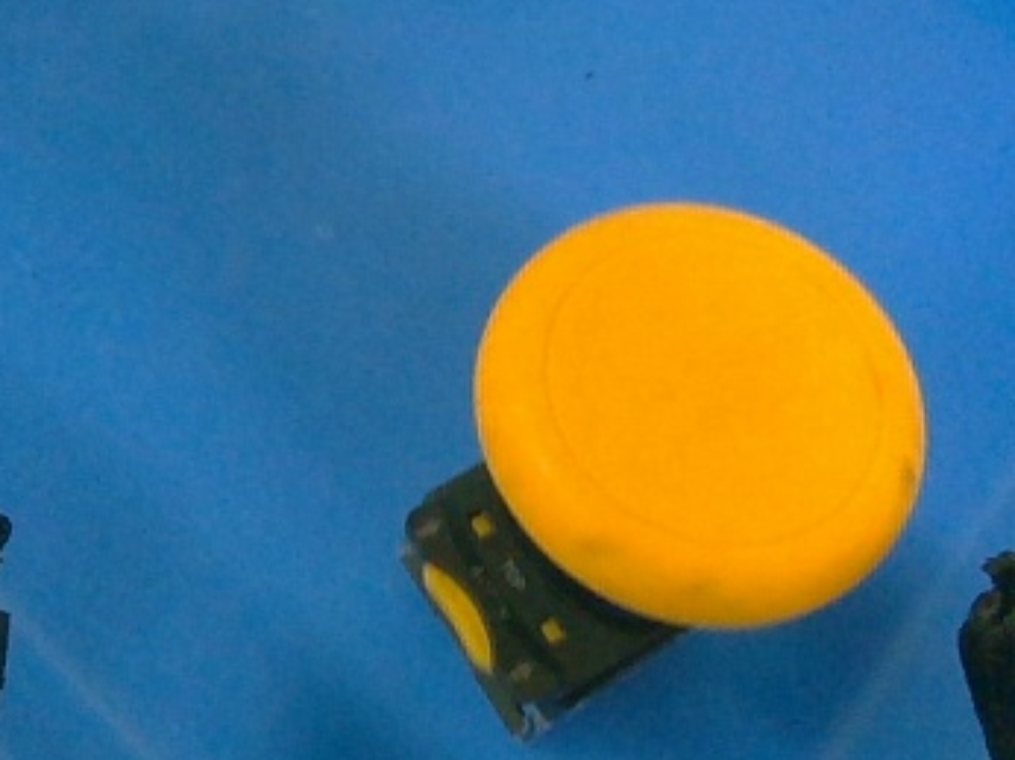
**For a two-finger grasp, how wide is the yellow button near (699, 412), in inches? Reply in plain English.**
Maybe 1.4 inches.

**What distance is the yellow button near (699, 412) from the camera at, in inches? Reply in plain English.**
I'd say 3.8 inches.

